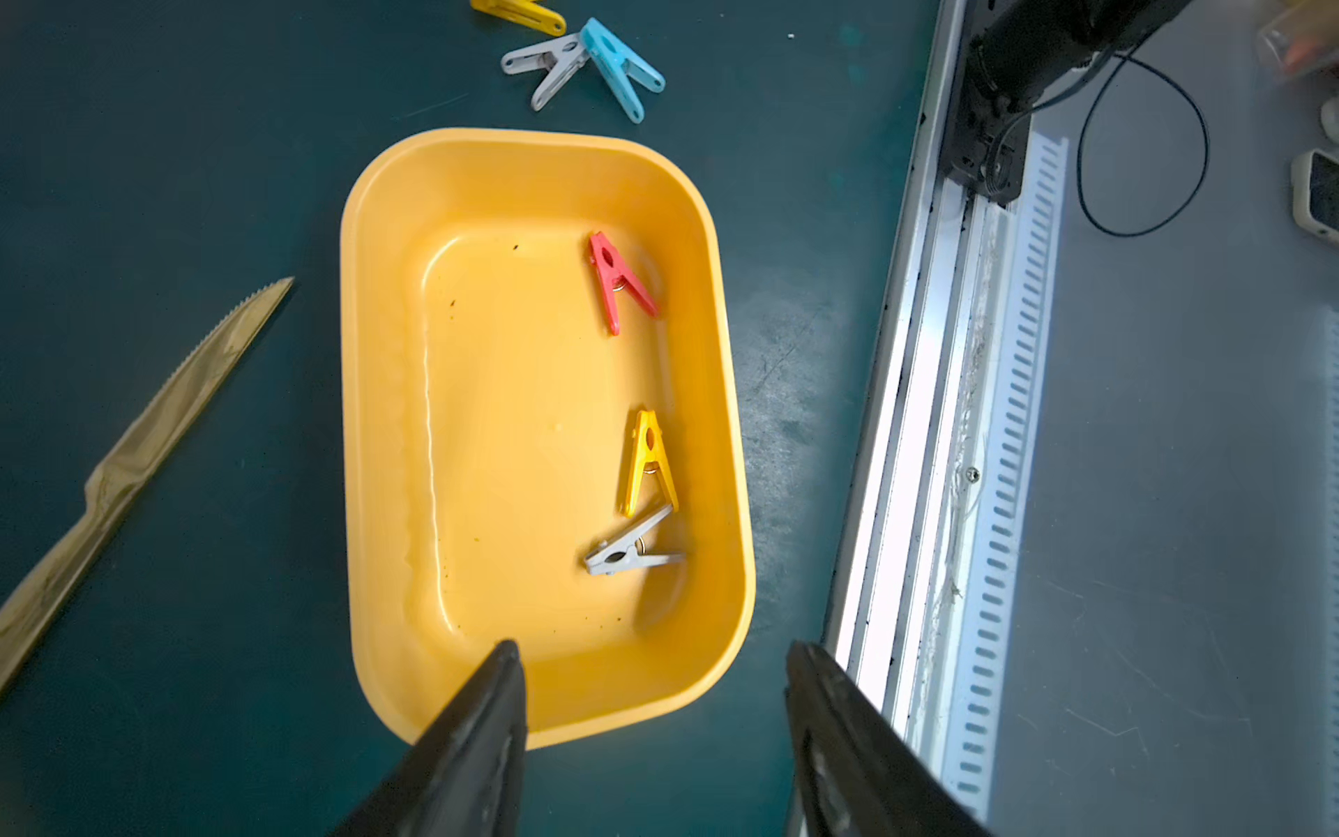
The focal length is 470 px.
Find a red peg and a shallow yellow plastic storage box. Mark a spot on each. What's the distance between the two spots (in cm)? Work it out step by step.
Red peg: pixel (616, 274), depth ~ 26.9 cm
Shallow yellow plastic storage box: pixel (495, 390), depth ~ 25.4 cm
Gap in the image plane ~ 9.0 cm
Depth gap = 26.9 - 25.4 = 1.5 cm
Distance = sqrt(gap in the image plane**2 + depth gap**2) = sqrt(9.0**2 + 1.5**2) = 9.1 cm
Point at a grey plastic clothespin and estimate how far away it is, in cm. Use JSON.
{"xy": [560, 56], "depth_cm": 27.9}
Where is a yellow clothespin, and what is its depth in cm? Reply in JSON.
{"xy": [648, 443], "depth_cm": 27.2}
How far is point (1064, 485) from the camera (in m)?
0.355
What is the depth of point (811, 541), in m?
0.298
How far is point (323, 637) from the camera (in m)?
0.223
